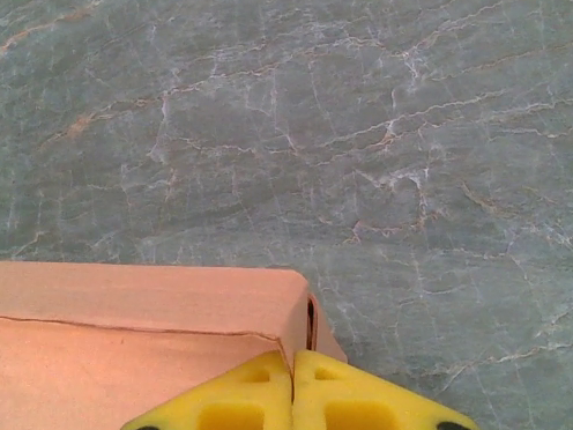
farther from camera (point (310,273) vs point (111,94)):
point (111,94)
distance between point (111,94) and point (287,377) (cm):
26.3
point (287,377) vs point (111,141) nearer camera:
point (287,377)
Euclidean point (144,6)–point (111,141) (cm):
10.7
point (490,154) depth (cm):
21.5
